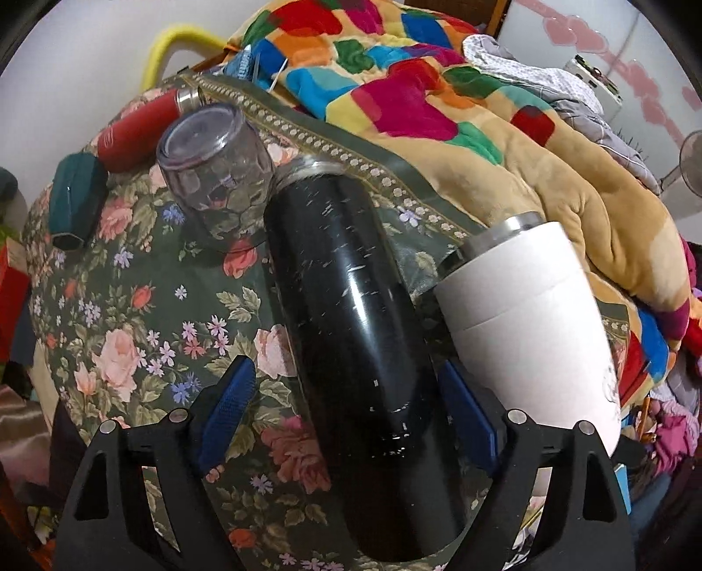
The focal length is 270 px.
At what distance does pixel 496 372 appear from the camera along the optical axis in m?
0.101

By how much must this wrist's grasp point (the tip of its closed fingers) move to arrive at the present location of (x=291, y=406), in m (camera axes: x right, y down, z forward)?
(-0.031, 0.032, 0.019)

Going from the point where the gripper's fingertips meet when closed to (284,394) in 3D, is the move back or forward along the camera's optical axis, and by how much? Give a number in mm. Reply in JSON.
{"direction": "forward", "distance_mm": 21}

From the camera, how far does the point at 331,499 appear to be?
13.1cm

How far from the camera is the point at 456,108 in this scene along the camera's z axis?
1.172 feet

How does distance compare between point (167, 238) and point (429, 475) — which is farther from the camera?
point (167, 238)

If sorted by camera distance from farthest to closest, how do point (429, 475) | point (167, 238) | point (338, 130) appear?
point (338, 130)
point (167, 238)
point (429, 475)

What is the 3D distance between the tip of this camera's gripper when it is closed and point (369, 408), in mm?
38

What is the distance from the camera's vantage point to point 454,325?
4.84 inches

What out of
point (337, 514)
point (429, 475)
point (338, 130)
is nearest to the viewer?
point (429, 475)

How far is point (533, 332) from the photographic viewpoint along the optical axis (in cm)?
8.8

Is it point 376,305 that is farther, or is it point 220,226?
point 220,226

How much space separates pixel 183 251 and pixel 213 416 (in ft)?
0.490

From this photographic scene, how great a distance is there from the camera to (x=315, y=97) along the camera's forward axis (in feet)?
1.174

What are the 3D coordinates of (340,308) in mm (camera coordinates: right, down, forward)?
(-1, 7, 105)

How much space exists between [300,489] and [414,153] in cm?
35.8

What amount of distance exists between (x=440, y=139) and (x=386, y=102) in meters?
0.098

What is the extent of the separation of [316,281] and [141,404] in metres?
0.164

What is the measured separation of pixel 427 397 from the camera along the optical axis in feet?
0.316

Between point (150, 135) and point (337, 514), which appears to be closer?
point (337, 514)

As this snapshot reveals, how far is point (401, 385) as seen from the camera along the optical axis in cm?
9.5

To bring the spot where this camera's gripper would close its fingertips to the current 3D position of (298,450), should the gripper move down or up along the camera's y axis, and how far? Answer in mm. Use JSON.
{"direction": "down", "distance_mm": 59}

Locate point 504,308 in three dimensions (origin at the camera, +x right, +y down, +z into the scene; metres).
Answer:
(0.066, 0.007, 0.096)

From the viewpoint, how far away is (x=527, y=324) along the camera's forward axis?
0.089 m

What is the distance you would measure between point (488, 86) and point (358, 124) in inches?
12.89

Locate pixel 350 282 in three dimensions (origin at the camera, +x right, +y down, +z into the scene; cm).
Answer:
(0.3, -0.3, 10.7)
